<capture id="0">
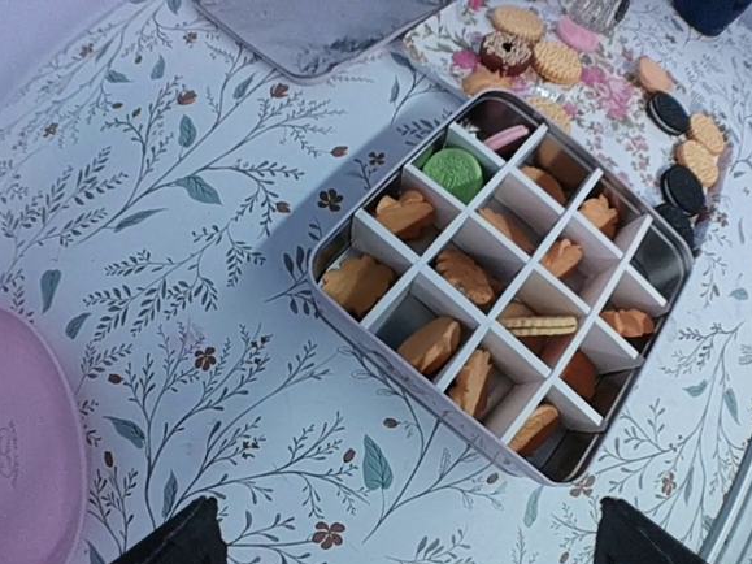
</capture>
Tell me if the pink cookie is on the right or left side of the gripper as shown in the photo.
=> right
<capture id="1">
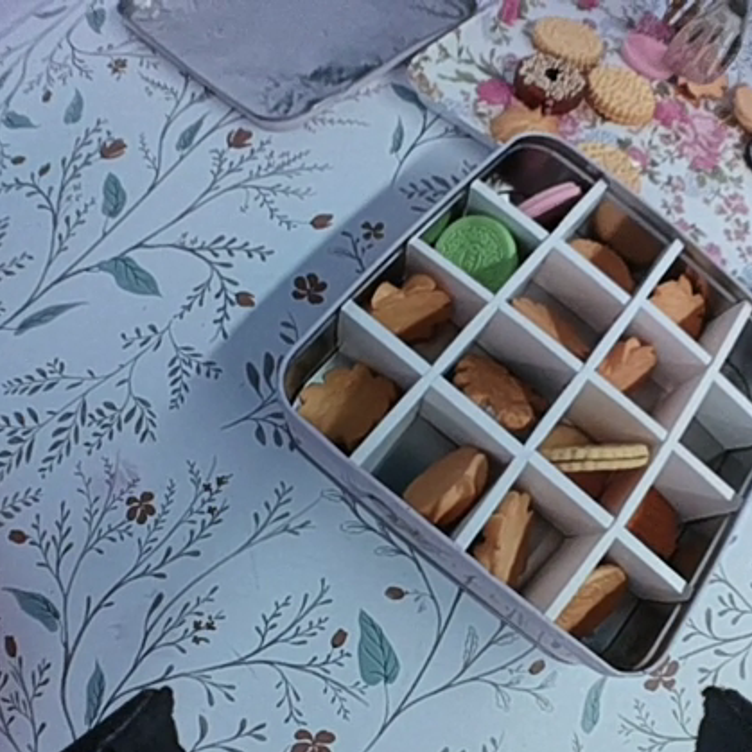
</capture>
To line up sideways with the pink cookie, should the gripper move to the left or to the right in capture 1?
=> right
